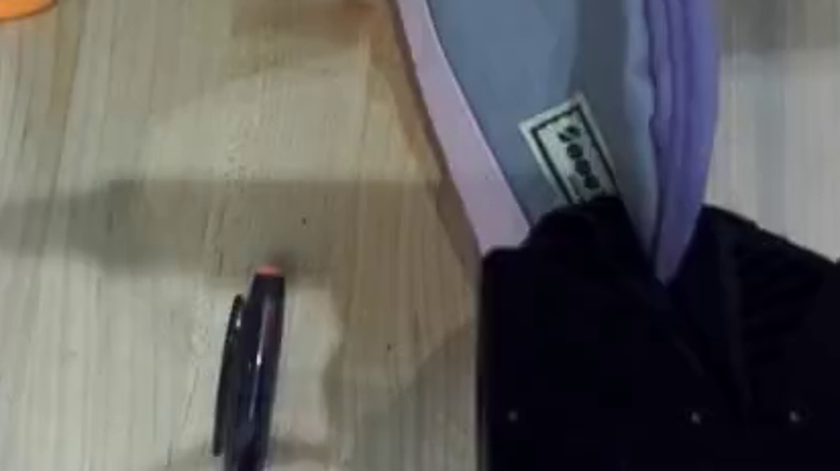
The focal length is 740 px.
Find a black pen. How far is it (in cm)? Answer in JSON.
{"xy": [251, 396], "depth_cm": 22.5}
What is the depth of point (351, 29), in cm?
25.4
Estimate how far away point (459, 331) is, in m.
0.246
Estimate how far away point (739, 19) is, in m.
0.287
